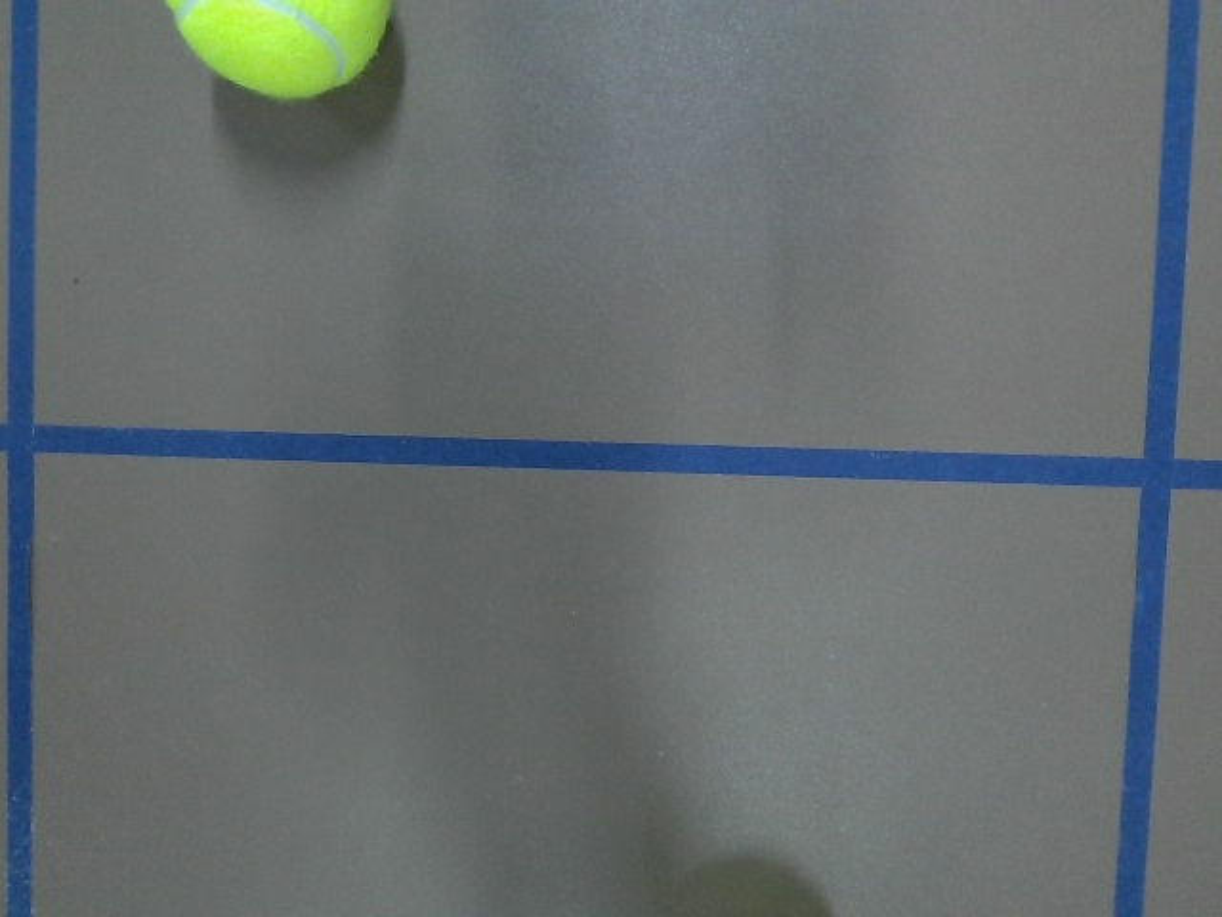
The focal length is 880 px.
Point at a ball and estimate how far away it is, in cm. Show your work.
Pixel: (287, 48)
Edges: (193, 49), (375, 49)
Apparent size = 375 - 193 = 182 px
Real size: about 5.4 cm
Depth = focal length * real size / apparent size = 880 * 5.4 / 182 = 26.1 cm
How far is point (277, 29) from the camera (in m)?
0.258
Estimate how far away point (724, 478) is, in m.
0.311
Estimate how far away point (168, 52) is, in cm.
31.4
